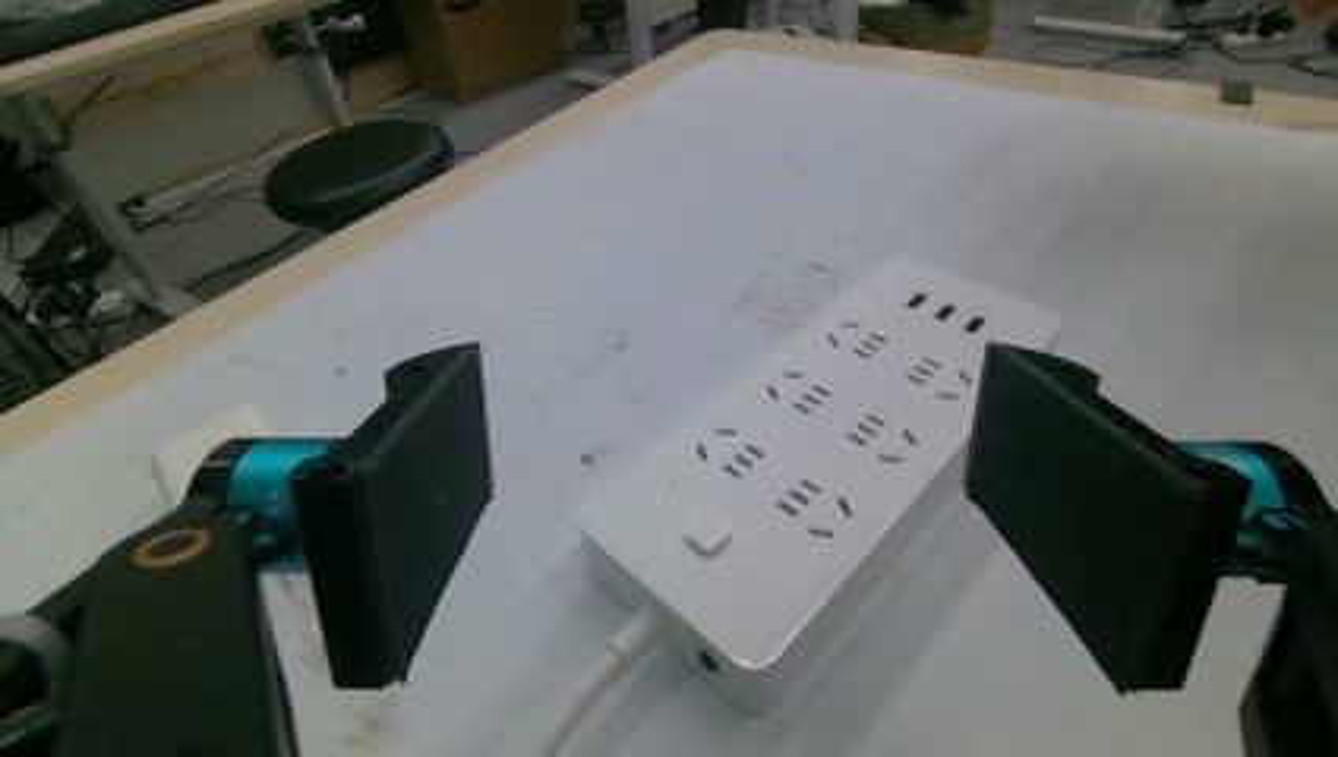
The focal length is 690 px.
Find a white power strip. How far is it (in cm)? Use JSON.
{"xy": [749, 528], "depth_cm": 23.2}
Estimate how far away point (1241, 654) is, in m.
0.218
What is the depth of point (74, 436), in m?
0.337
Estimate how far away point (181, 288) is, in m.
1.665
